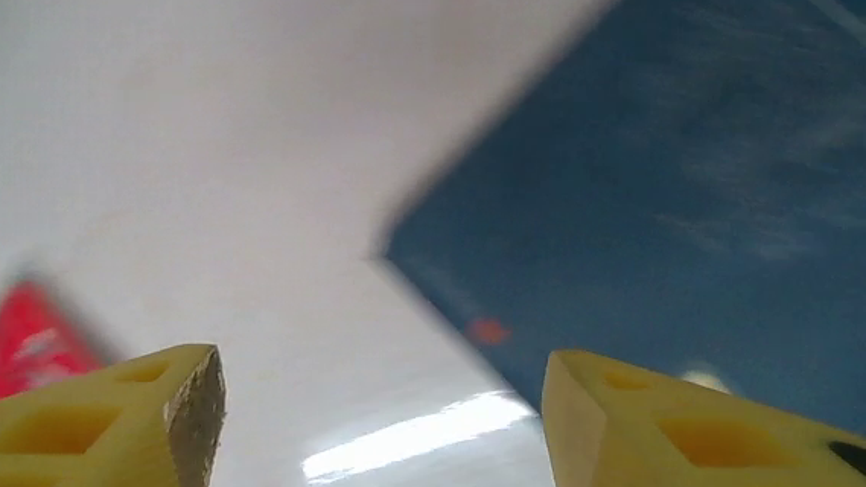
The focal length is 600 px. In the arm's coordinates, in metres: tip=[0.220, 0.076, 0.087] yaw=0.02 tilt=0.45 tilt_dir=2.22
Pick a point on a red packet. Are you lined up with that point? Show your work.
Red packet: pixel (29, 346)
Going straight down, the gripper lands at: (458, 256)
Offset right in the image: about -0.155 m
Offset up in the image: about -0.045 m
Image right, in the arm's axes = (cos(yaw), sin(yaw)) = (cos(0.02), sin(0.02)) = (1.000, 0.020)
Image up, in the arm's axes = (-sin(yaw), cos(yaw)) = (-0.020, 1.000)
Move = offset right * image right + offset up * image up = -0.155 * (1.000, 0.020) + (-0.045) * (-0.020, 1.000) = (-0.154, -0.048) m
New position = tip + move = (0.220, 0.076) + (-0.154, -0.048) = (0.066, 0.028) m
Distance to move = sqrt((-0.154)^2 + (-0.048)^2) = 0.161 m
Lined up (within 0.02 m)? 0.161 >= 0.02, so no
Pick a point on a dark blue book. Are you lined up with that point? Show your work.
Dark blue book: pixel (658, 215)
Going straight down, the gripper lands at: (458, 256)
Offset right in the image: about 0.050 m
Offset up in the image: about 0.014 m
Image right, in the arm's axes = (cos(yaw), sin(yaw)) = (cos(0.02), sin(0.02)) = (1.000, 0.020)
Image up, in the arm's axes = (-sin(yaw), cos(yaw)) = (-0.020, 1.000)
Move = offset right * image right + offset up * image up = 0.050 * (1.000, 0.020) + 0.014 * (-0.020, 1.000) = (0.050, 0.015) m
New position = tip + move = (0.220, 0.076) + (0.050, 0.015) = (0.270, 0.091) m
Distance to move = sqrt(0.050^2 + 0.015^2) = 0.052 m
Lined up (within 0.02 m)? 0.052 >= 0.02, so no
